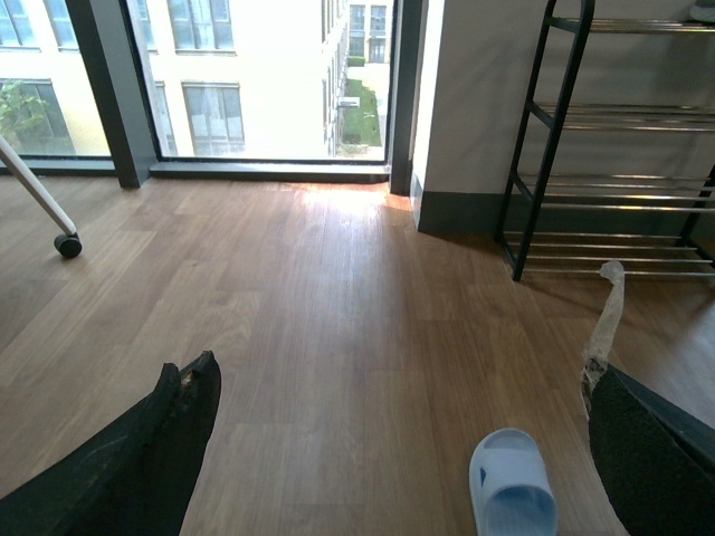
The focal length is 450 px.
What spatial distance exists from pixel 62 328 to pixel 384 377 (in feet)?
2.070

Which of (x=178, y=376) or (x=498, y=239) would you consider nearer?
(x=178, y=376)

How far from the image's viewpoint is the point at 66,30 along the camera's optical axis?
1.394 m

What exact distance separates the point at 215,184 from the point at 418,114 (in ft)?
2.246

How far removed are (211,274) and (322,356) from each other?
37.6 centimetres

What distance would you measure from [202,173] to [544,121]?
110.5cm

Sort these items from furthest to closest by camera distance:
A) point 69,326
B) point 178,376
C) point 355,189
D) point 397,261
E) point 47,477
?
point 355,189
point 397,261
point 69,326
point 178,376
point 47,477

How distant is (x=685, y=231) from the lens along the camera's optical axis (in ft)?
3.807

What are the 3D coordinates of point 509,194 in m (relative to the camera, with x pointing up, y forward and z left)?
(0.201, 1.125, -0.387)

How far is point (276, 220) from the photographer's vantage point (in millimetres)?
1234

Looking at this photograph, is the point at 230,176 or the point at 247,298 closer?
the point at 247,298

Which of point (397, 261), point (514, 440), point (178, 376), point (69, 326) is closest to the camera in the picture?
point (178, 376)

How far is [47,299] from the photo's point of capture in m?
0.930

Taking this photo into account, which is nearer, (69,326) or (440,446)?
(440,446)

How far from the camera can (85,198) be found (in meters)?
1.363

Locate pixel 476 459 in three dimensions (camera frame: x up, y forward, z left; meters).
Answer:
(-0.257, 0.615, -0.166)

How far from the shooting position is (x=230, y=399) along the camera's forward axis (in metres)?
0.717

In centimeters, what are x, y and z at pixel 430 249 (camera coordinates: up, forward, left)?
(6.1, 110.4, -18.2)

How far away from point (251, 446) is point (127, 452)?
635 millimetres

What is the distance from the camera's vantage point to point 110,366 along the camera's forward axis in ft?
2.535

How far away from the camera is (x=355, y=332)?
850 mm

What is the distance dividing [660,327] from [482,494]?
1.818ft

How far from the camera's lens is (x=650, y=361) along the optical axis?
31.12 inches
